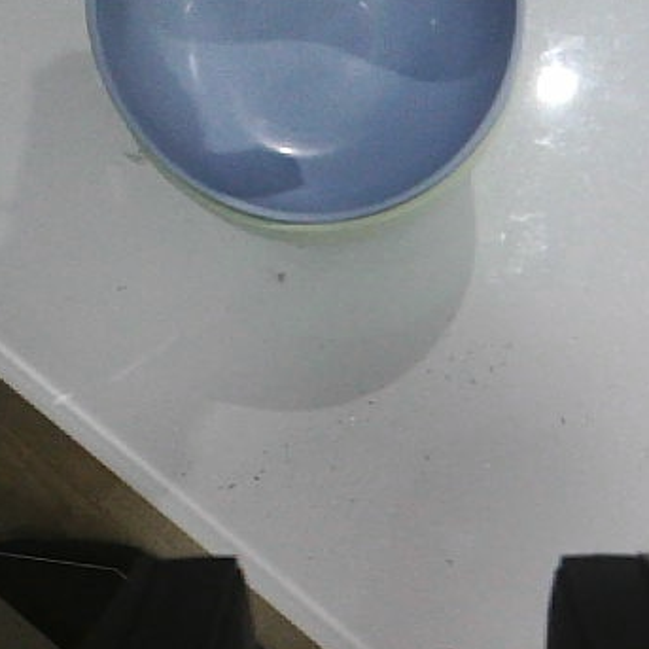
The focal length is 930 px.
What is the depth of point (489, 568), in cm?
32.6
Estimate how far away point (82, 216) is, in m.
0.362
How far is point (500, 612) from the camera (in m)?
0.322
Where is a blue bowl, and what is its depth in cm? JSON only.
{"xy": [311, 84], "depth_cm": 36.2}
